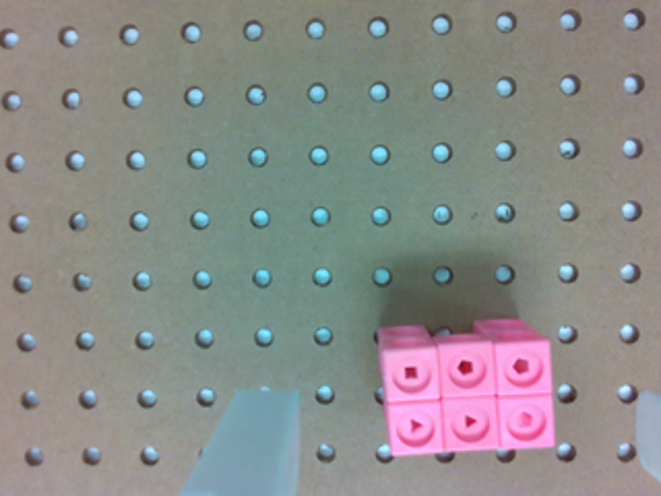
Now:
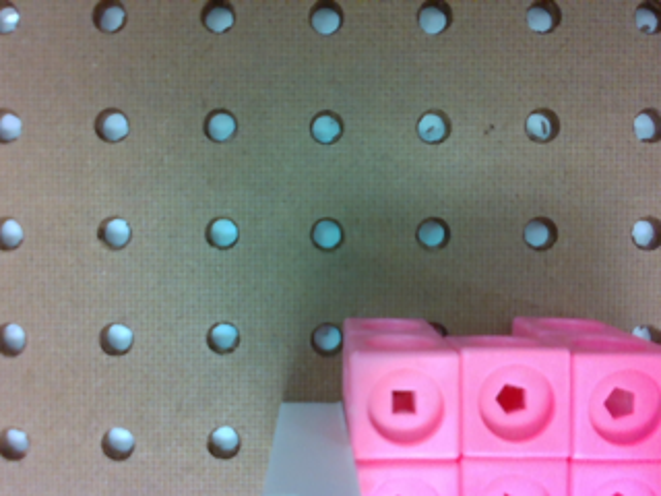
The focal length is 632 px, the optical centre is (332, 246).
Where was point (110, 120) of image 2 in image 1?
[258, 214]
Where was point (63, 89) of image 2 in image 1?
[232, 198]
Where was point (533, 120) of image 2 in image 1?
[500, 209]
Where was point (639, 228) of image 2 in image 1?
[562, 270]
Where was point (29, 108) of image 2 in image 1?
[214, 209]
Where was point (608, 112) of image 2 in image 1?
[543, 205]
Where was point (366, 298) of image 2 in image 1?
[405, 313]
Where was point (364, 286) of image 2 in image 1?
[404, 306]
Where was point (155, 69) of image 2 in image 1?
[284, 186]
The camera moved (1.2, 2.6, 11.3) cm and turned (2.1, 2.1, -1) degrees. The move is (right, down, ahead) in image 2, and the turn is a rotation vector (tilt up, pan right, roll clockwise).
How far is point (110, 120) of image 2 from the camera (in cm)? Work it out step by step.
Match in image 1: (258, 214)
Lens distortion: small
Without the rotation = (258, 214) rotated by (-2.1, -2.1, 1) degrees = (235, 236)
Disparity in x = 235 - 110 = 125 px
Pixels from centre = 235 - 332 = -97 px
Depth = (focal length × move right - pixels from centre × move ahead) / disparity = (632 × 1.2 - (-97) × 11.3) / 125 = (758.4 - (-1096.1)) / 125 = 1854.5 / 125 = 14.8 cm
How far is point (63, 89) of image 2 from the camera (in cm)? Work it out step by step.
Match in image 1: (232, 198)
Lens distortion: small
Without the rotation = (232, 198) rotated by (-2.1, -2.1, 1) degrees = (209, 219)
Disparity in x = 209 - 63 = 146 px
Pixels from centre = 209 - 332 = -123 px
Depth = (focal length × move right - pixels from centre × move ahead) / disparity = (632 × 1.2 - (-123) × 11.3) / 146 = (758.4 - (-1389.9)) / 146 = 2148.3 / 146 = 14.7 cm
